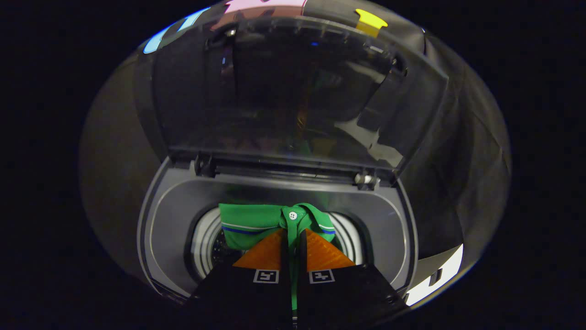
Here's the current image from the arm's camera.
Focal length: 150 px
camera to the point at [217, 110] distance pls 14.0 centimetres
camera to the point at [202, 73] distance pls 10.1 centimetres
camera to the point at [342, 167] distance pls 21.6 centimetres
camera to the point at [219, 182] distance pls 16.5 centimetres
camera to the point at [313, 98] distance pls 14.2 centimetres
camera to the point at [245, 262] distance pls 7.7 centimetres
